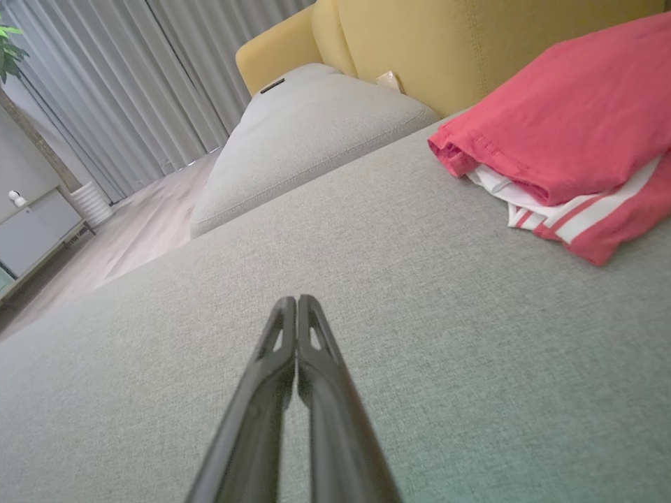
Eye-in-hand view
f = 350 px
the surface at (72,170) camera range = 3.21 m.
extra depth of the surface at (137,295) over the surface at (189,340) = 0.11 m.
the surface at (547,436) range from camera = 0.14 m.
